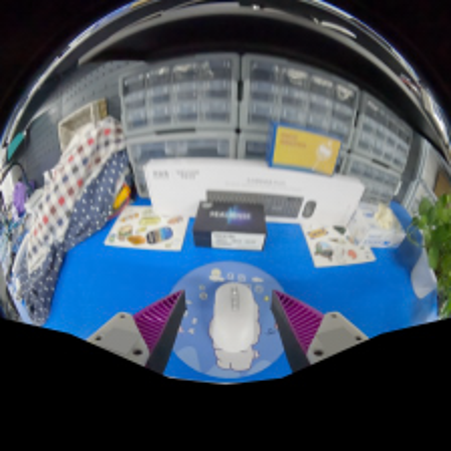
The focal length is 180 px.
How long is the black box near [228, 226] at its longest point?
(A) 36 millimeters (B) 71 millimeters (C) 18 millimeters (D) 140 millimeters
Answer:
(D) 140 millimeters
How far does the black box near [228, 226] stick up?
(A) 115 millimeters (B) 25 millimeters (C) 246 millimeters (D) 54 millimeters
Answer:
(D) 54 millimeters
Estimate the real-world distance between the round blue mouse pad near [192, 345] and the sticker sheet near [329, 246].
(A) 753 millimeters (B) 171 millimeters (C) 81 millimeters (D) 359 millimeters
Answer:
(D) 359 millimeters
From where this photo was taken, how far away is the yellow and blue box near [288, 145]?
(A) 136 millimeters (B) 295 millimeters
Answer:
(B) 295 millimeters
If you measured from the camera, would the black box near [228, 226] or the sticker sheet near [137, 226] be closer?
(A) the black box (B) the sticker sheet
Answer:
(A) the black box
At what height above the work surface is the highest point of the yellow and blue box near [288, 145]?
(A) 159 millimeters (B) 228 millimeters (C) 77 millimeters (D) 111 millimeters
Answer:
(B) 228 millimeters
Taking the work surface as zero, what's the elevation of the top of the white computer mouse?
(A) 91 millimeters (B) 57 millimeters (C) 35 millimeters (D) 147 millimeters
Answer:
(C) 35 millimeters
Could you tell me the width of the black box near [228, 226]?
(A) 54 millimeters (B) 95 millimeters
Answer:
(B) 95 millimeters
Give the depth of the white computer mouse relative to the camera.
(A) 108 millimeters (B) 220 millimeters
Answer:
(B) 220 millimeters
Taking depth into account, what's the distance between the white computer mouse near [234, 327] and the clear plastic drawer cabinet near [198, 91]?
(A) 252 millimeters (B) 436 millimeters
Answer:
(B) 436 millimeters
